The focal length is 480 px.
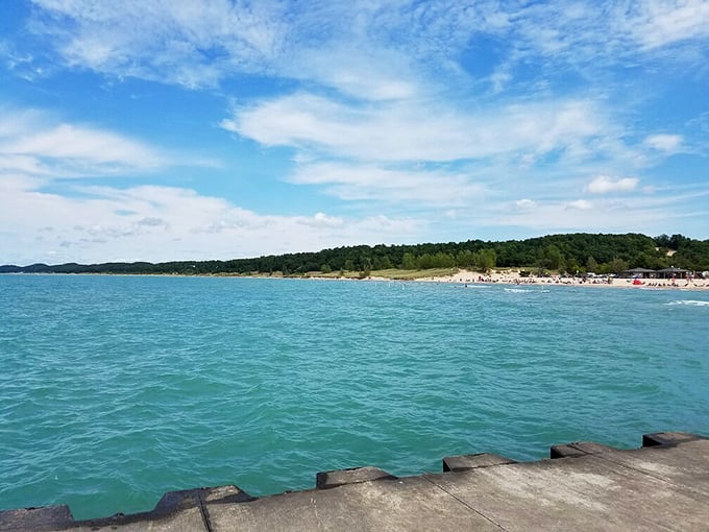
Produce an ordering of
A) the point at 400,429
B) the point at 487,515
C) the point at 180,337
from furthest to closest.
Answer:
the point at 180,337 > the point at 400,429 > the point at 487,515

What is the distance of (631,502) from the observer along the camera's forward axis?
18.6 ft

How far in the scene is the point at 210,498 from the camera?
5.89 m

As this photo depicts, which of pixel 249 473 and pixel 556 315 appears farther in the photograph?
pixel 556 315

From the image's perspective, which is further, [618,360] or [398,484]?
[618,360]

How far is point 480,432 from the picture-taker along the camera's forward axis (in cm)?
1267

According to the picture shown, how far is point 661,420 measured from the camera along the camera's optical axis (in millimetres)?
13750

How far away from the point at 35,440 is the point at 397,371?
43.6 ft

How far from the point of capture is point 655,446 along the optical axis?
26.1 feet

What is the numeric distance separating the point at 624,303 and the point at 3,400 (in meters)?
74.8

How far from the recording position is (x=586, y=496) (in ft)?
19.2

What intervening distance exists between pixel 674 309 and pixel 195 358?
58026 mm

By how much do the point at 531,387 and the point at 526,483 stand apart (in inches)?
491

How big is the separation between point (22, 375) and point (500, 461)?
22.1 metres

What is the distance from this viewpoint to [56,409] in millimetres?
15586

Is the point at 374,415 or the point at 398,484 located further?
the point at 374,415

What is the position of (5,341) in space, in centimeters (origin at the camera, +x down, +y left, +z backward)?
(514, 2370, -3231)

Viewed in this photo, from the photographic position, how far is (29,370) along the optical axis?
22.1 metres

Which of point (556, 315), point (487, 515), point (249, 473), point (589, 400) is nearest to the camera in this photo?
point (487, 515)

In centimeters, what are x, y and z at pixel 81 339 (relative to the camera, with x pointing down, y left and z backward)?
(508, 1885, -3288)

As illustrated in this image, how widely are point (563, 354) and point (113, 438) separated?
2213 cm

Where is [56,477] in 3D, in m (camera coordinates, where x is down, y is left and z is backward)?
(4.57, 6.44, -10.30)

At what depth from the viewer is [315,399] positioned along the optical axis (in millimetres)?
16359
